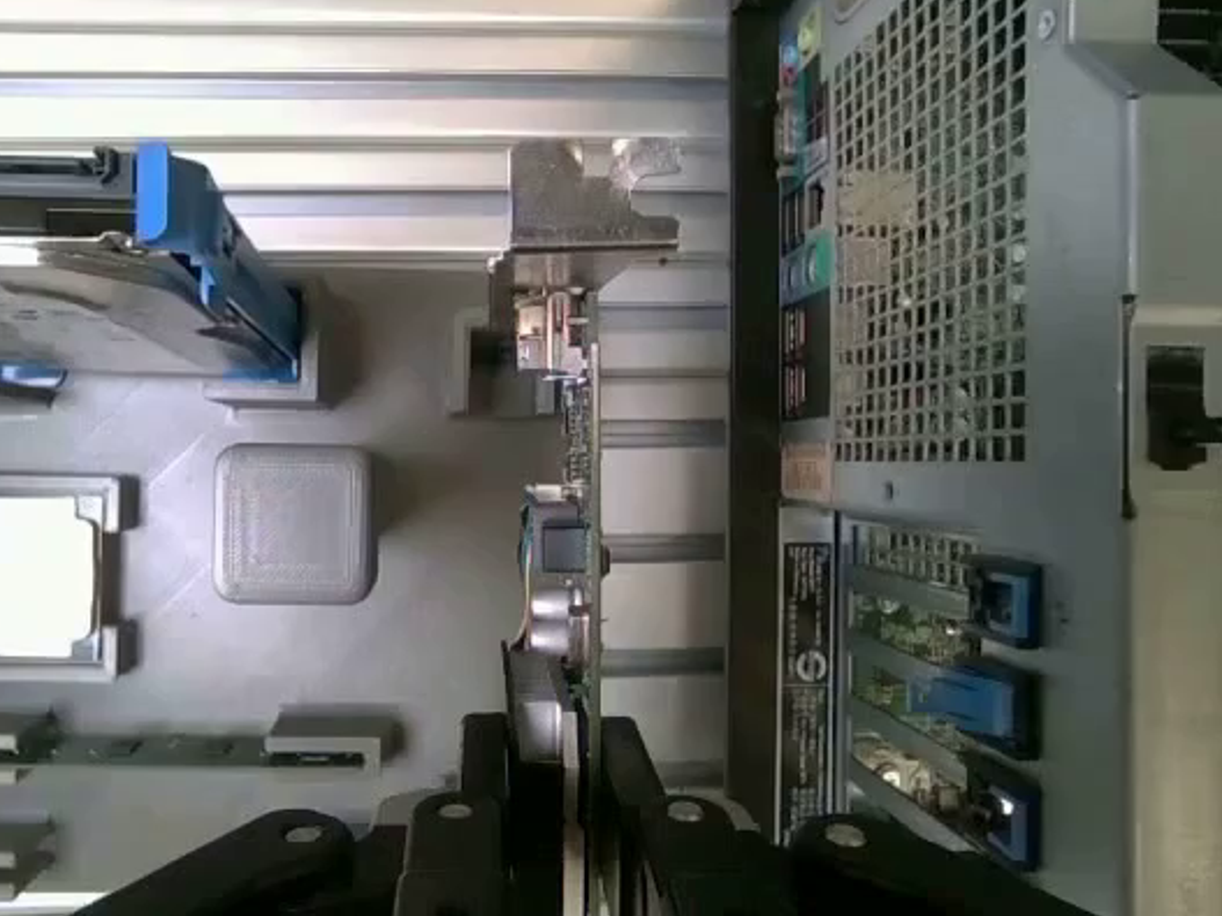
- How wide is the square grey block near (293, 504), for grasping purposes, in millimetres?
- Something like 28 millimetres.
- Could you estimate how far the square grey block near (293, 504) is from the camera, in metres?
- It's roughly 0.163 metres from the lens.
